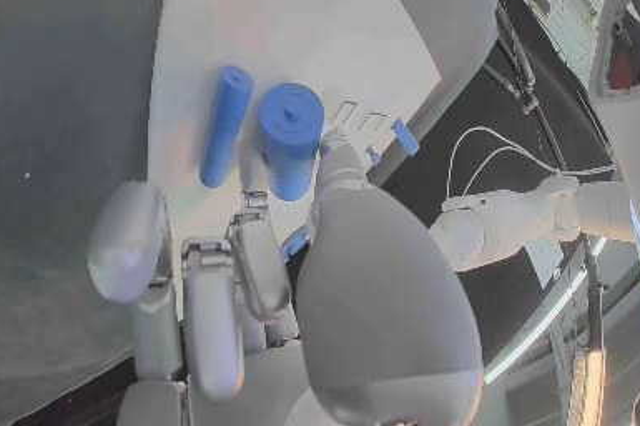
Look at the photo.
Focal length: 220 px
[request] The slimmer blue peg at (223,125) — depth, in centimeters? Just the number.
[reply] 8.5
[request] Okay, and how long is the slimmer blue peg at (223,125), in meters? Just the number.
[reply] 0.049
